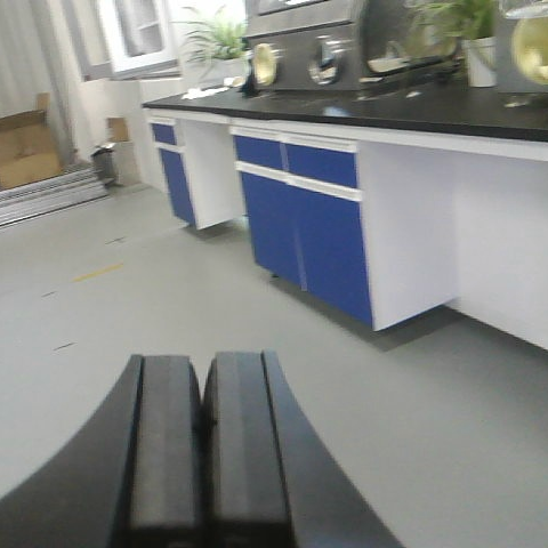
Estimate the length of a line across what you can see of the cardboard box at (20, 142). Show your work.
True span ≈ 53.3 cm
Endpoints: (13, 115), (31, 182)
Apparent span = √((31 - 13)² + (182 - 115)²) = 69 px
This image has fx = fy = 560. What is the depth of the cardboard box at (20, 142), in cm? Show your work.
Distance from the camera = focal length · true span / apparent span = 560 · 53.3 / 69 = 432.6 cm
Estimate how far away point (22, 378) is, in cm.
204.3
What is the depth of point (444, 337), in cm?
179.1
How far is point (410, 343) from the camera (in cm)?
179.5
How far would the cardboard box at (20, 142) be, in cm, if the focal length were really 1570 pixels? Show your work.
Distance from the camera = focal length · true span / apparent span = 1570 · 53.3 / 69 = 1212.8 cm
